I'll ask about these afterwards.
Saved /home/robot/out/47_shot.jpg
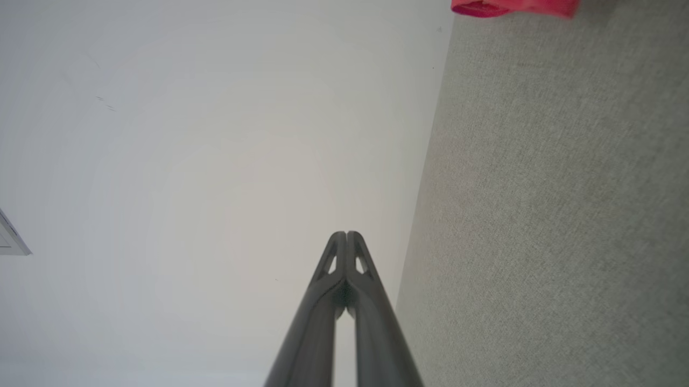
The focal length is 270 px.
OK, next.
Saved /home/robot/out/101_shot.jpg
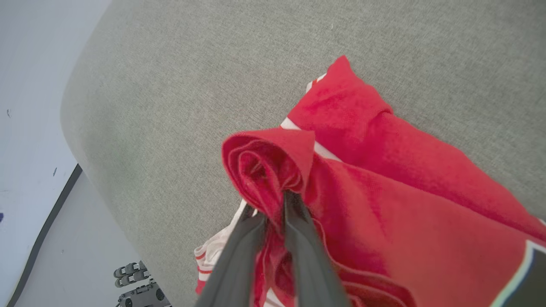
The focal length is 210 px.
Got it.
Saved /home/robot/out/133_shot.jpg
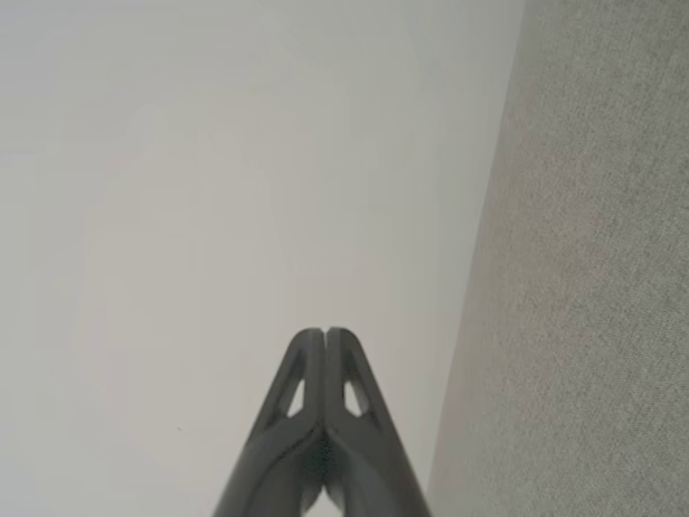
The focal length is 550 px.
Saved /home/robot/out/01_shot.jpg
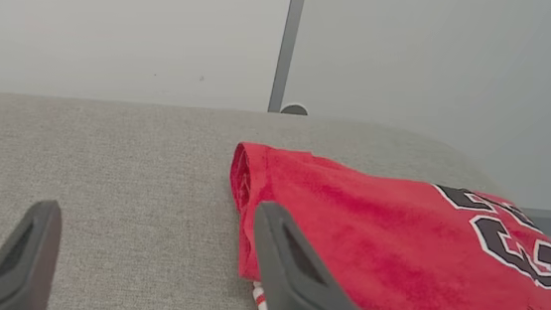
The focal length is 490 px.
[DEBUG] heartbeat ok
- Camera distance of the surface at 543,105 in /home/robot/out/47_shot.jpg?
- Close to 16.4 cm.
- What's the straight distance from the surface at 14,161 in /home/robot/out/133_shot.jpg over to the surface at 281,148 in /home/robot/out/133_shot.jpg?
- I'd say 28.6 cm.
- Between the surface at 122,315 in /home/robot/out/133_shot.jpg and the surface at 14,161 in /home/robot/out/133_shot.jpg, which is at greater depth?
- The surface at 122,315 in /home/robot/out/133_shot.jpg, by depth.
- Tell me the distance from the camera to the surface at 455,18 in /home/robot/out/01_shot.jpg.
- That's 82.5 cm.
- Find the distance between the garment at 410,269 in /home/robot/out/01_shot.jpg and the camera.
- Roughly 30.1 cm from the viewpoint.
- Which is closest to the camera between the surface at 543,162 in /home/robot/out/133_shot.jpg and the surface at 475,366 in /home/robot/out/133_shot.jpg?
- The surface at 543,162 in /home/robot/out/133_shot.jpg sits closer.
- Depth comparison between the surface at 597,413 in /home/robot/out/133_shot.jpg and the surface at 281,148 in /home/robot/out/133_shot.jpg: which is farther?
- The surface at 281,148 in /home/robot/out/133_shot.jpg is deeper.
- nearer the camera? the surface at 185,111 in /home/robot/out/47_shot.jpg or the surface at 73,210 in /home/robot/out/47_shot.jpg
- The surface at 185,111 in /home/robot/out/47_shot.jpg is closer.
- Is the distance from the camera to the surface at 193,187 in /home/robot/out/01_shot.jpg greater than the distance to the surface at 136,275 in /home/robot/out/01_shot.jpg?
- Yes
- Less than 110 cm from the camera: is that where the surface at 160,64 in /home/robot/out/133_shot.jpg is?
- Yes
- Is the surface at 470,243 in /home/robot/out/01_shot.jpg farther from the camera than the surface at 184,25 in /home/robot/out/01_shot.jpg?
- No
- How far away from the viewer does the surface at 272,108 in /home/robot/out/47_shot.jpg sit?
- 55.9 cm from the camera.
